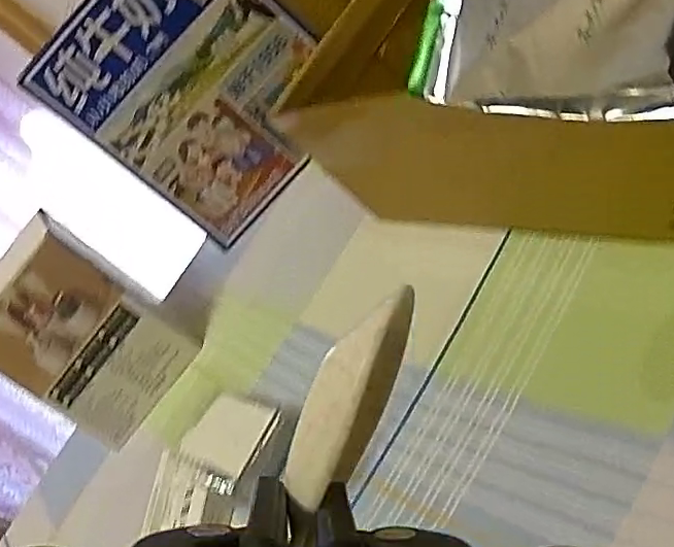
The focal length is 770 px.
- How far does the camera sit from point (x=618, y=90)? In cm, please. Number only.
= 21
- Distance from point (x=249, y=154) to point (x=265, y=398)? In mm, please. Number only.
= 274
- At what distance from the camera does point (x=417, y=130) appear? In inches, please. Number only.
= 16
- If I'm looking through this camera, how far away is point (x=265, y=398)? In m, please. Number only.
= 0.53
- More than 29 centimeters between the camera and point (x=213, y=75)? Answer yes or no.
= yes
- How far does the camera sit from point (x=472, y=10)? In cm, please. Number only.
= 24
